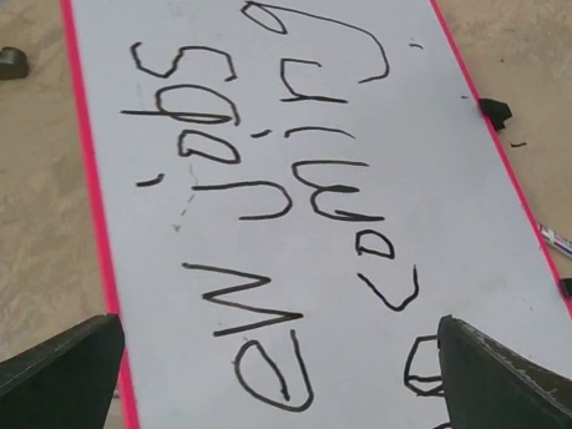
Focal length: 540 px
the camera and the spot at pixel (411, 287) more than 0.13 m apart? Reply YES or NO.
YES

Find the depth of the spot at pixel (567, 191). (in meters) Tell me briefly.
The spot at pixel (567, 191) sits 0.415 m from the camera.

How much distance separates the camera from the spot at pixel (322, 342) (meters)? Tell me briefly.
From where the picture was taken, the spot at pixel (322, 342) is about 0.277 m away.

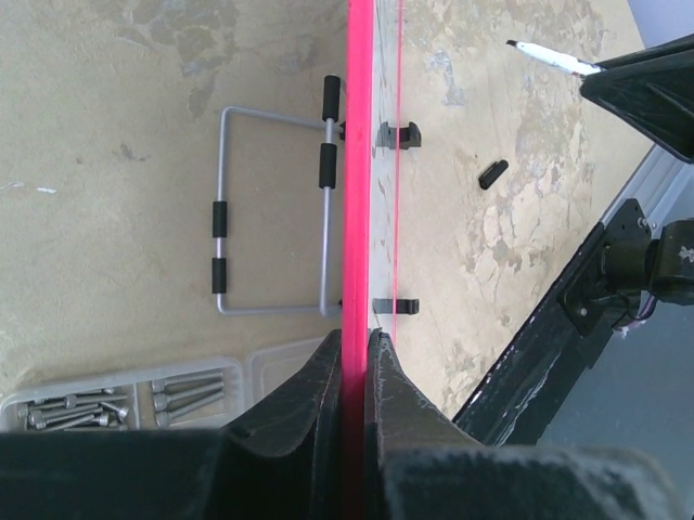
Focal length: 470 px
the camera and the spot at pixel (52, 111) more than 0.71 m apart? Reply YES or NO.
NO

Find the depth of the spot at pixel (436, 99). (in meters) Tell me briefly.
The spot at pixel (436, 99) sits 0.449 m from the camera.

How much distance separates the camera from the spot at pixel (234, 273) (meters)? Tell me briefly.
From where the picture was taken, the spot at pixel (234, 273) is about 0.360 m away.

